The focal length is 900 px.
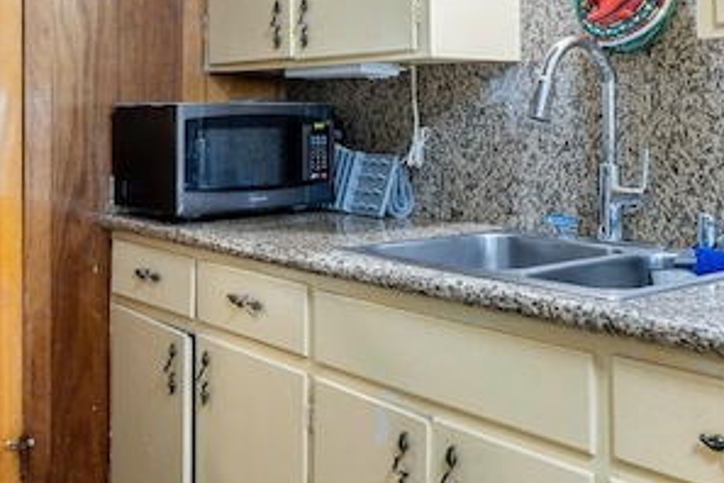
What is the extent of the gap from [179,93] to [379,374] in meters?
1.29

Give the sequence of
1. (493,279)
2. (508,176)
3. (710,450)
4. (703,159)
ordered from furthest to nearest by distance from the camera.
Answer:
(508,176)
(703,159)
(493,279)
(710,450)

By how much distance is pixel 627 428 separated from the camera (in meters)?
1.30

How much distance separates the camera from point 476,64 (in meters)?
2.23

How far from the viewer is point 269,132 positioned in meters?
2.39

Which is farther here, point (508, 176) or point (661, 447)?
point (508, 176)

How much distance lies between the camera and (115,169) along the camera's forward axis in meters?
2.47

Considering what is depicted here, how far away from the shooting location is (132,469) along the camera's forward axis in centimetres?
242

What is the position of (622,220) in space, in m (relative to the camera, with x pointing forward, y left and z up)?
(1.94, -0.55, 0.05)

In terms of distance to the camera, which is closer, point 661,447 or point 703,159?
point 661,447

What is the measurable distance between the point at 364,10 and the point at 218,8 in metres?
0.67

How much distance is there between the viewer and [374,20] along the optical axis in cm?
206

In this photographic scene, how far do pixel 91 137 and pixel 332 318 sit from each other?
3.47 ft

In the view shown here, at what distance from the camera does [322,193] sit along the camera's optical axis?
2.50 metres

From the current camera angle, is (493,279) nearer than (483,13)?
Yes

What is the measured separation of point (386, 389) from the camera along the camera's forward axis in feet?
5.49

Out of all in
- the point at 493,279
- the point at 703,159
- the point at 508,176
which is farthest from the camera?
the point at 508,176

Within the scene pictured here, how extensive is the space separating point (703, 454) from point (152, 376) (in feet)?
4.74

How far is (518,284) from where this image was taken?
147 centimetres

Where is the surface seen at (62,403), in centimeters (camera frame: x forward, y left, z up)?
(245, 81, -43)

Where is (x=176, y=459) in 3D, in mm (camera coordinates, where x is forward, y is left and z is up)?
(2214, 448, -518)

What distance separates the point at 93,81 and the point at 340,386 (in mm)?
1199

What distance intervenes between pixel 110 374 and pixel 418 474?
119cm
